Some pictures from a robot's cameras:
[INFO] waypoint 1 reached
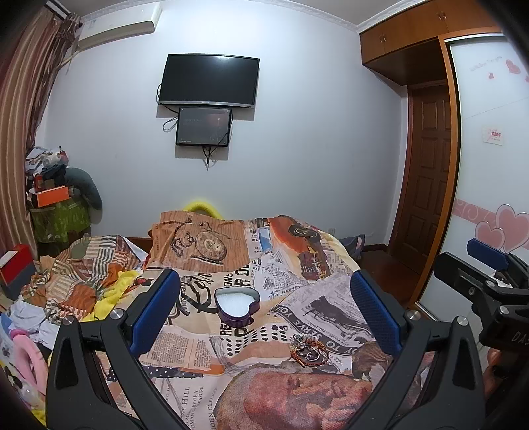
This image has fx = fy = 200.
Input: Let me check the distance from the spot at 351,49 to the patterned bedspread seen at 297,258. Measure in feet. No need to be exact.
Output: about 7 feet
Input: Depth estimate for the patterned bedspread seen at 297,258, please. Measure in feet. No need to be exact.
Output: about 2 feet
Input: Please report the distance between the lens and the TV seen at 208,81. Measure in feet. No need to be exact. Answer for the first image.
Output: about 4 feet
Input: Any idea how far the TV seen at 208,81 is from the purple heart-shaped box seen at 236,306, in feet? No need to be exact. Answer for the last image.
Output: about 5 feet
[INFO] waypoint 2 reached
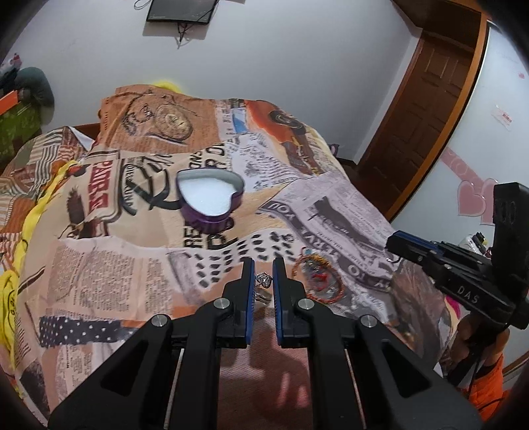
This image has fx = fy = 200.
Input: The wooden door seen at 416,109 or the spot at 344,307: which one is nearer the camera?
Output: the spot at 344,307
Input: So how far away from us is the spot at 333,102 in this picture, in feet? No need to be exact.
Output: about 5 feet
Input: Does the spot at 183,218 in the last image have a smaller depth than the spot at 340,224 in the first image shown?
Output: yes
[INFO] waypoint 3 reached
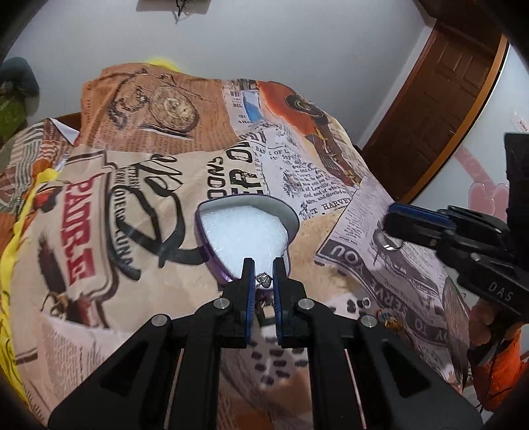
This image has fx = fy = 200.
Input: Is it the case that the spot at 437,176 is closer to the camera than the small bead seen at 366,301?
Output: no
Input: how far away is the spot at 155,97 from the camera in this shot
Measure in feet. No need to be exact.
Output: about 1 foot
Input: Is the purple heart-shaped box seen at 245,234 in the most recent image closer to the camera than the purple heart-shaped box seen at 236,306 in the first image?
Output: yes
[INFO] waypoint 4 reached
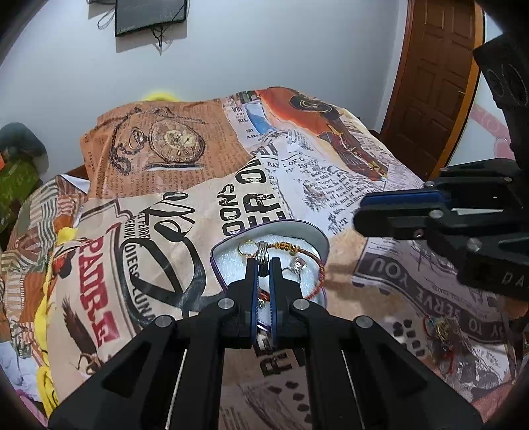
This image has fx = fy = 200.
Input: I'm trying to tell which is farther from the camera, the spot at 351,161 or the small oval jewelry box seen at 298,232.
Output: the spot at 351,161
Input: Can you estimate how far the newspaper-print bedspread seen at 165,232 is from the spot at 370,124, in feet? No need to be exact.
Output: about 8 feet
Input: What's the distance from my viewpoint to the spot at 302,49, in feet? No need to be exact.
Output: about 3 feet
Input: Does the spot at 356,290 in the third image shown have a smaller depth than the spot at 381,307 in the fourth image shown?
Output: no
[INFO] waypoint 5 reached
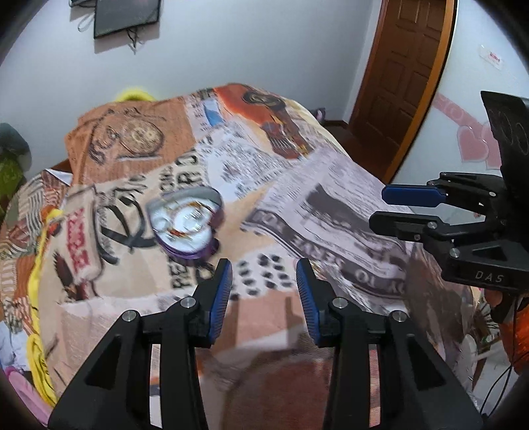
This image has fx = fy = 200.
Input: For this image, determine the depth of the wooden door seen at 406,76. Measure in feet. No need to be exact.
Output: about 4 feet
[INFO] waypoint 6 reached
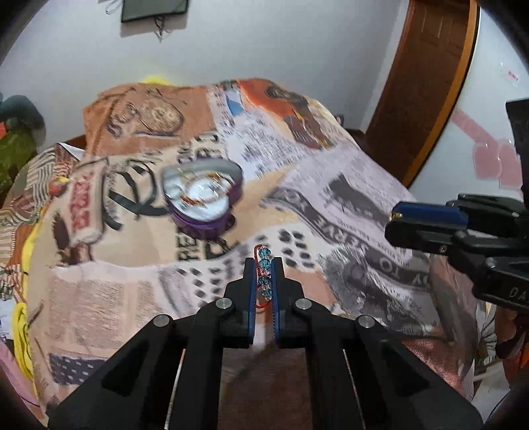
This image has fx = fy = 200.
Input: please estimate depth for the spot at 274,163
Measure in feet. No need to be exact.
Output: about 1 foot
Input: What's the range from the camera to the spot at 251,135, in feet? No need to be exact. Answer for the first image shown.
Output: about 5 feet
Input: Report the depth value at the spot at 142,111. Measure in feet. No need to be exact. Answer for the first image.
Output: about 4 feet
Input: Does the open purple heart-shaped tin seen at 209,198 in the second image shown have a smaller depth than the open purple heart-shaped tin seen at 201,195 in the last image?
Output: no
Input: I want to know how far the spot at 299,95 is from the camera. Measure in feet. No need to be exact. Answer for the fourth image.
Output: about 2 feet
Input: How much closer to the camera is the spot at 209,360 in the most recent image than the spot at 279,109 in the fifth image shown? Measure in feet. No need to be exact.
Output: 2 feet
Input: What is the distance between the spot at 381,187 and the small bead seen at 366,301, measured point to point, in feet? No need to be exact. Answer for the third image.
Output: about 1 foot
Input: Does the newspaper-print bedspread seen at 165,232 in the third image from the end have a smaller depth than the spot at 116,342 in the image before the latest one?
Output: no
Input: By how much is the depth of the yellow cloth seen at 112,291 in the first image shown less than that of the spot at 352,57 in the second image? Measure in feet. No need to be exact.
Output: 3 feet
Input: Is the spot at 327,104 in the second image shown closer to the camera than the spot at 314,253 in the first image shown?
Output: no
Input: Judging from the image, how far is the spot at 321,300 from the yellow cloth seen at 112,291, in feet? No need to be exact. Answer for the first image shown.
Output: about 2 feet
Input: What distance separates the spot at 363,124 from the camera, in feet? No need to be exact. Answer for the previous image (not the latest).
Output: about 6 feet
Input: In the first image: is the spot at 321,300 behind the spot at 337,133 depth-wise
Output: no
